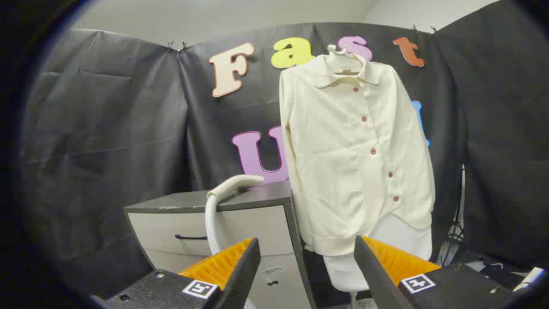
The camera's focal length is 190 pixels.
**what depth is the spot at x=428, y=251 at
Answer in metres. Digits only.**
0.382

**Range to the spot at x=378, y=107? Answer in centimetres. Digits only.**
45.7

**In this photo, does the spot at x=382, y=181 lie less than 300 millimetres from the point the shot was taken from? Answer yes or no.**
no

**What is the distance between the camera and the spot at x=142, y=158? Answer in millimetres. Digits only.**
685

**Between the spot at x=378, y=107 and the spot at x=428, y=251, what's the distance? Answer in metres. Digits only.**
0.533

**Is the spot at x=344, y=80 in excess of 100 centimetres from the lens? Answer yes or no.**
no

